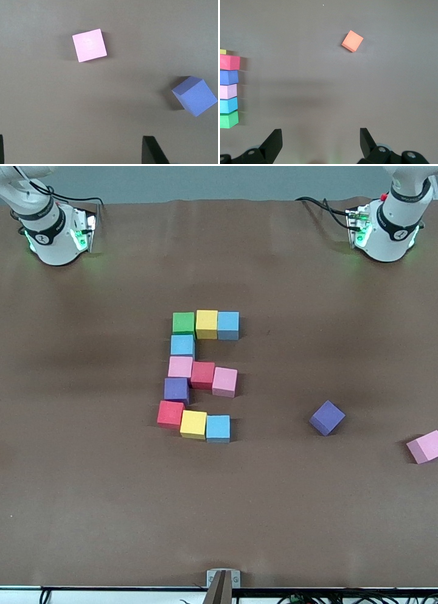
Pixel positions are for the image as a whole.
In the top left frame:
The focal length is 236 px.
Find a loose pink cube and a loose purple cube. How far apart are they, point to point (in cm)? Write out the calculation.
Loose pink cube: at (90, 46), depth ≈ 51.3 cm
Loose purple cube: at (194, 96), depth ≈ 51.7 cm
Difference across the image ≈ 25.5 cm
Depth difference = 51.7 - 51.3 = 0.4 cm
Total distance = √(difference across the image² + depth difference²) = √(25.5² + 0.4²) = 25.5 cm
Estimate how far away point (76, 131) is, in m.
0.585
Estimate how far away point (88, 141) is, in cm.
58.7
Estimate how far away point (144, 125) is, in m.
0.584
